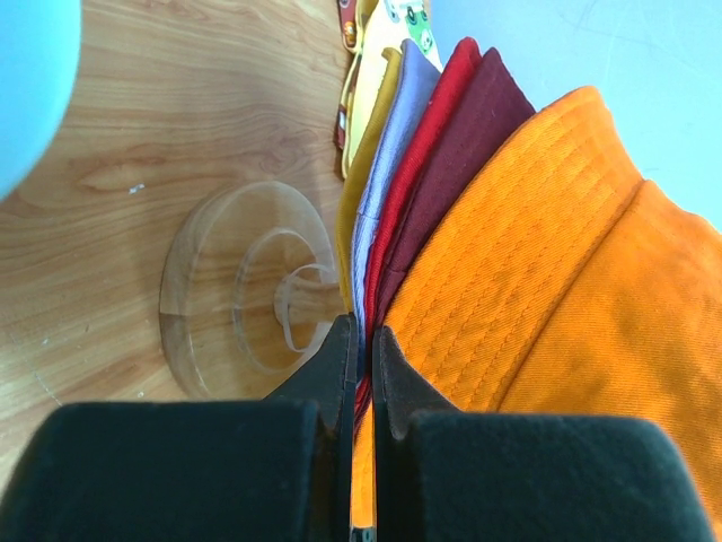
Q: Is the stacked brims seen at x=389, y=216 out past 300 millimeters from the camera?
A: no
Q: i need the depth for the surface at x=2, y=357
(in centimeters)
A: 16.7 centimeters
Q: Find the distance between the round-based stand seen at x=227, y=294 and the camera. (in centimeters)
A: 24.3 centimeters
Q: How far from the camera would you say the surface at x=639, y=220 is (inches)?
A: 6.3 inches
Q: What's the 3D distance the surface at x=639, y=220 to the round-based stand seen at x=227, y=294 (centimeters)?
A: 19.8 centimeters
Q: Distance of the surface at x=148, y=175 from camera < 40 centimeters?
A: yes
